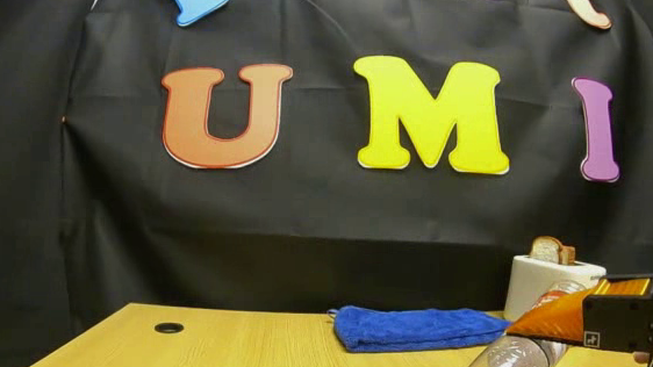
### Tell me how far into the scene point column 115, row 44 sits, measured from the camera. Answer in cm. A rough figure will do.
84

